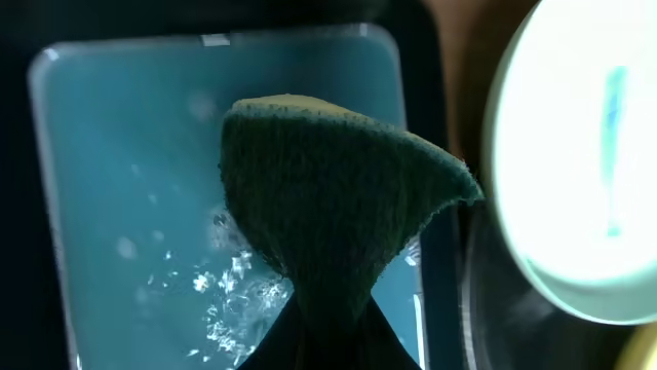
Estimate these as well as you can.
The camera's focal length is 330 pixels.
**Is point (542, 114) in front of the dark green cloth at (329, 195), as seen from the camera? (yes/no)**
No.

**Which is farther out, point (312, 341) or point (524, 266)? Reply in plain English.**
The more distant is point (524, 266).

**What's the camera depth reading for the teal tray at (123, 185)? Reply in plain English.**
Looks like 16.0 centimetres.

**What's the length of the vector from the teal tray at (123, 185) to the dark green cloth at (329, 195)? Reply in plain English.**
Approximately 13.7 centimetres.

